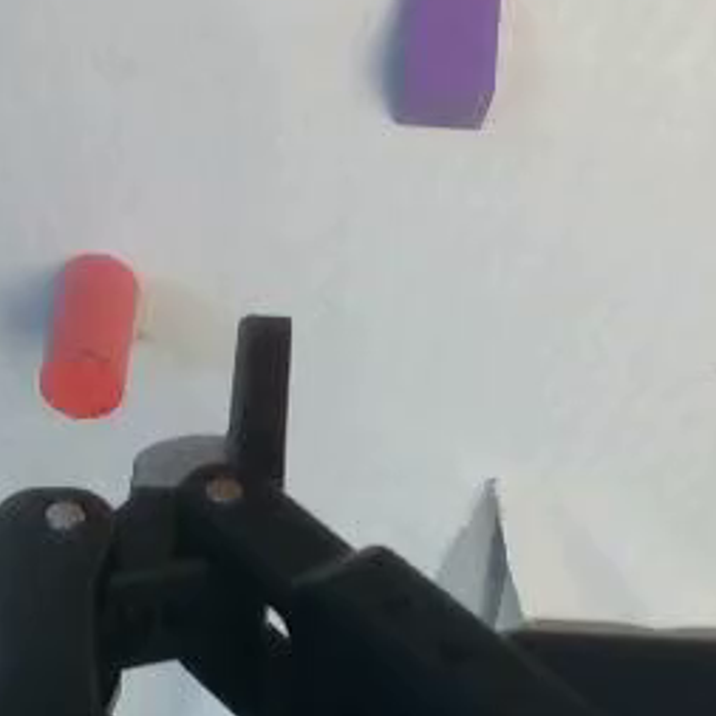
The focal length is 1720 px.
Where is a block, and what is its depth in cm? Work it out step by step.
Location: (445, 1)
Edges: (400, 39), (496, 45)
Size in pixels = sqrt((496 - 400)^2 + (45 - 39)^2) = 96 px
True size: about 3.0 cm
Distance from the camera = focal length * true size / size in pixels = 1720 * 3.0 / 96 = 53.8 cm
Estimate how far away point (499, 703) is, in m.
0.143
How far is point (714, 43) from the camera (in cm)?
55.5
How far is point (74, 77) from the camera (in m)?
0.566
